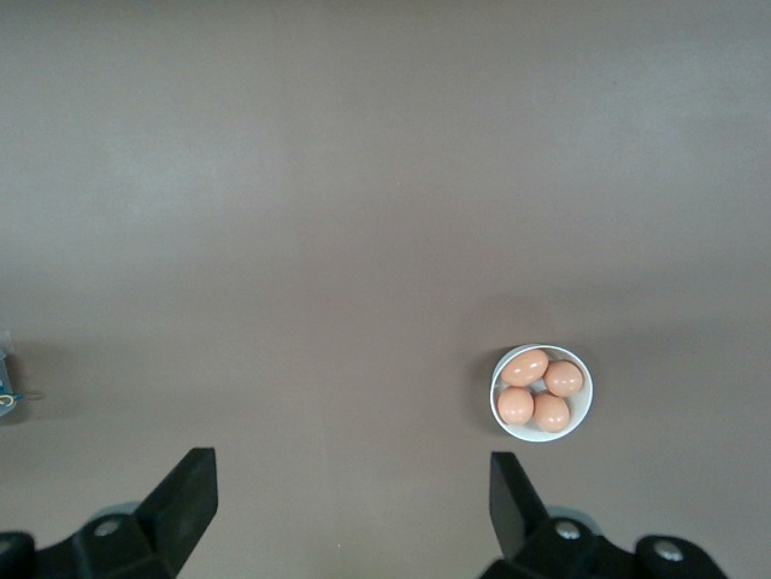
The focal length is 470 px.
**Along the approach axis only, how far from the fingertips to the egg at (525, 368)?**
The approach-axis offset between the TCP and the egg at (525, 368) is 36.9 centimetres.

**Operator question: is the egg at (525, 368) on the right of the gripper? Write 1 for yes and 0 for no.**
1

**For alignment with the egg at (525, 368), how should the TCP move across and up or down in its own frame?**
The sideways and vertical offset from the gripper's axis to the egg at (525, 368) is 17.4 centimetres right and 7.3 centimetres down.

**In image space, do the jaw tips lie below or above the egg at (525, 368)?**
The jaw tips appear below the egg at (525, 368) in the photo.

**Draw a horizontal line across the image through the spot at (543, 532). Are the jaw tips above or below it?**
In the image, the jaw tips are above the spot at (543, 532).

